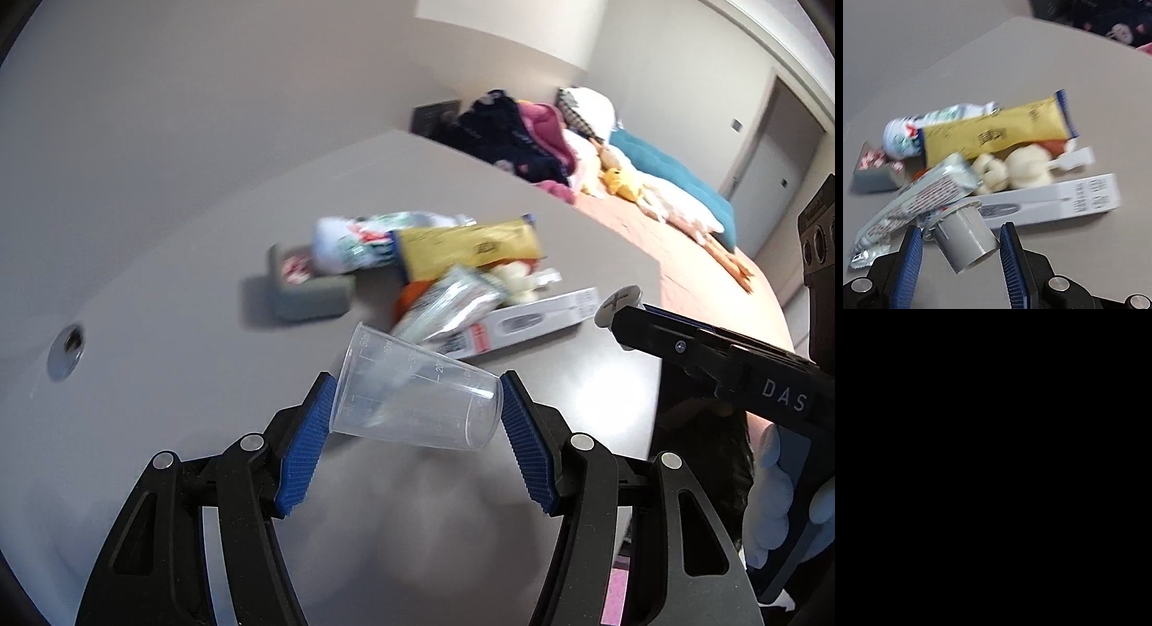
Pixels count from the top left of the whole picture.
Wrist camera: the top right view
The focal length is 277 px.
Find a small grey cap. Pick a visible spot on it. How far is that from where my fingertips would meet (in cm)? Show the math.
Where the fingertips would meet: pixel (963, 240), depth ≈ 12.9 cm
Small grey cap: pixel (964, 238), depth ≈ 10.6 cm
Forward = object depth - fingertip depth = 10.6 - 12.9 = -2.3 cm
Right of the fingertips ≈ 0.0 cm
Down from the fingertips ≈ -0.7 cm
Total distance = √(forward² + right² + down²) = √((-2.3)² + 0.0² + (-0.7)²) = 2.4 cm
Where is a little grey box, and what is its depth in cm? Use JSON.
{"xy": [878, 172], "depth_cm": 29.1}
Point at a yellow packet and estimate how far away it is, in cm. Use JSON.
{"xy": [997, 131], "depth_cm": 24.2}
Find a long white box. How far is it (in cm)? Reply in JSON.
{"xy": [1051, 201], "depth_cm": 19.4}
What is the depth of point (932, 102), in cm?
39.4
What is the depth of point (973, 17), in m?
0.460
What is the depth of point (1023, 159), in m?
0.232
